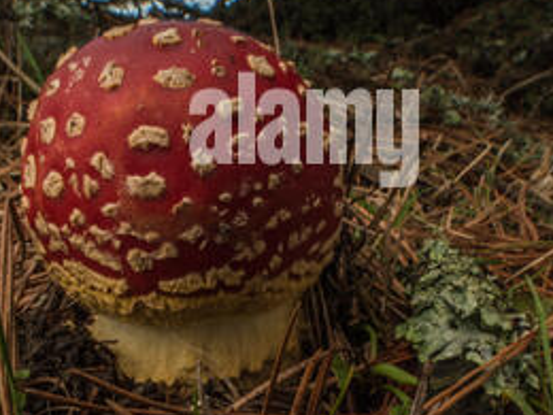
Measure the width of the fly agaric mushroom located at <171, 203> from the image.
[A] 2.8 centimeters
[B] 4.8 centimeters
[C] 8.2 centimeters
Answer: [C] 8.2 centimeters
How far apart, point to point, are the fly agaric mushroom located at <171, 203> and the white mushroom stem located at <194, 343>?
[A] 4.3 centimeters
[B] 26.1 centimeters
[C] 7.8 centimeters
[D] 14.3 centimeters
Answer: [A] 4.3 centimeters
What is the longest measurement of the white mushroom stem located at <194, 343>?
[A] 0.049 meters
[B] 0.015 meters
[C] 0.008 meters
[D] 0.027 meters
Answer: [A] 0.049 meters
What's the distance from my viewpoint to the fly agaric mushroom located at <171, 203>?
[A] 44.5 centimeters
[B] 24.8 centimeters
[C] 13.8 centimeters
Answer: [C] 13.8 centimeters
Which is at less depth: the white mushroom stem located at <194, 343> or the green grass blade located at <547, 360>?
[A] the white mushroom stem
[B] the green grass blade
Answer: [B] the green grass blade
